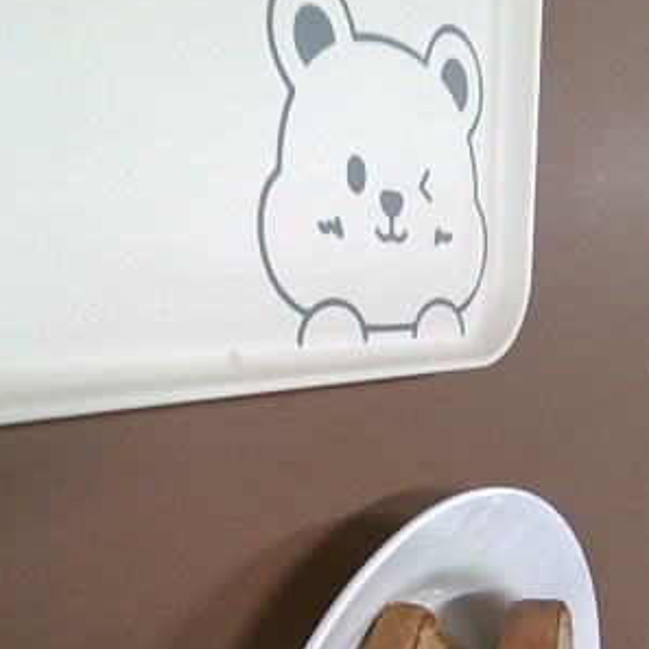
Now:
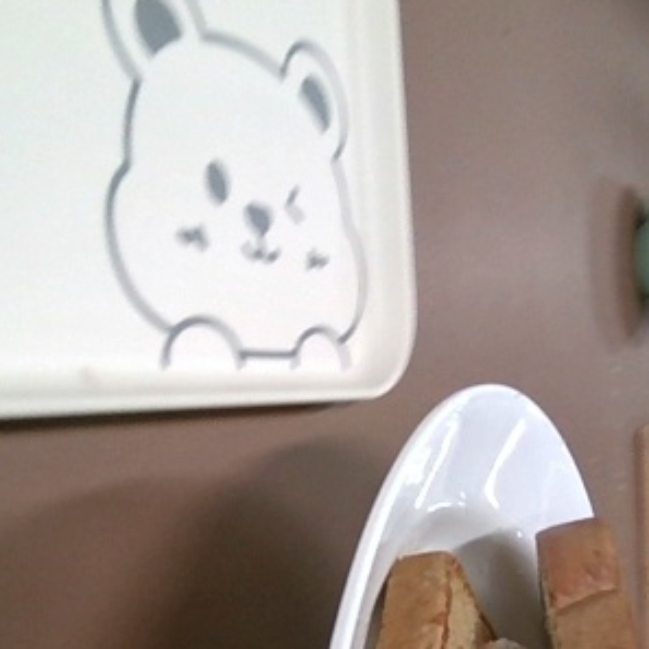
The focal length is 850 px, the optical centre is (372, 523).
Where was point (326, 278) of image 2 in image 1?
[449, 253]
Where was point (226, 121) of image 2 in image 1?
[368, 115]
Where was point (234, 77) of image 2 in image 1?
[379, 72]
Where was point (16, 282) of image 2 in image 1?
[182, 284]
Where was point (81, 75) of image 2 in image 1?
[245, 93]
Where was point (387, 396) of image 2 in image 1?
[496, 364]
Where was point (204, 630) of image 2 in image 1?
[316, 569]
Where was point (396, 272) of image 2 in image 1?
[518, 243]
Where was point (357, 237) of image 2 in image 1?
[483, 210]
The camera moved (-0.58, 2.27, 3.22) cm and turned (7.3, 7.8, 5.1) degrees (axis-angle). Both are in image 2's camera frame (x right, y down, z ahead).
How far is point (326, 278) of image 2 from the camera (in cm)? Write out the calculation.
In image 1: (449, 253)
Lens distortion: small
With the camera's turn undone = (449, 253) rotated by (-7.3, -7.8, -5.1) degrees = (314, 368)
Parallax in y = 368 − 278 = 90 px
Pixels from centre = 368 − 523 = -155 px
Depth = (focal length × move down − pixels from centre × move ahead) ÷ parallax = (850 × 2.27 − (-155) × 3.22) ÷ 90 = (1929.5 − (-499.1)) ÷ 90 = 2428.6 ÷ 90 = 27.0 cm
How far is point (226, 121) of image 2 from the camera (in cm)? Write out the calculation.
In image 1: (368, 115)
Lens distortion: small
With the camera's turn undone = (368, 115) rotated by (-7.3, -7.8, -5.1) degrees = (224, 244)
Parallax in y = 244 − 121 = 123 px
Pixels from centre = 244 − 523 = -279 px
Depth = (focal length × move down − pixels from centre × move ahead) ÷ parallax = (850 × 2.27 − (-279) × 3.22) ÷ 123 = (1929.5 − (-898.38)) ÷ 123 = 2827.88 ÷ 123 = 23.0 cm
